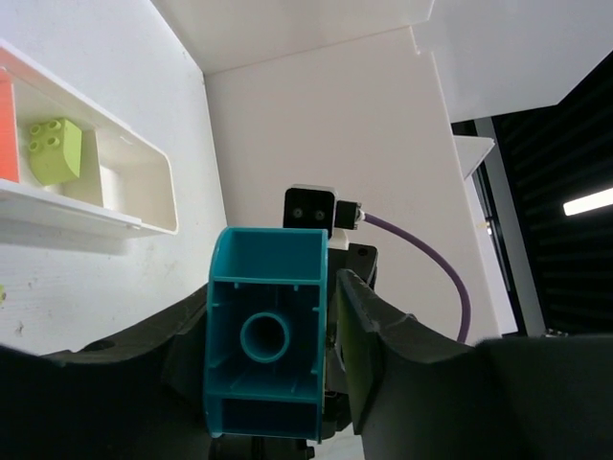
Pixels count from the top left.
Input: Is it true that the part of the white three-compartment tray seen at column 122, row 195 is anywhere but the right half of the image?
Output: Yes.
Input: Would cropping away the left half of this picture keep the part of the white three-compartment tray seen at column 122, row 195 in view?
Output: No.
